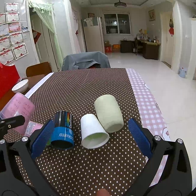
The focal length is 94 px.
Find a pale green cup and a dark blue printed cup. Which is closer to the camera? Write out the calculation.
Pale green cup: pixel (109, 113), depth: about 25.2 cm
Dark blue printed cup: pixel (63, 131), depth: about 22.5 cm
Comparison: 22.5 < 25.2
Answer: dark blue printed cup
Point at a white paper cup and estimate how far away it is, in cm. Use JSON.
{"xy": [93, 131], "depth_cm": 20.8}
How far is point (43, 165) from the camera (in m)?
0.186
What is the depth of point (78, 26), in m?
2.411
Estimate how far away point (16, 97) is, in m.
0.136
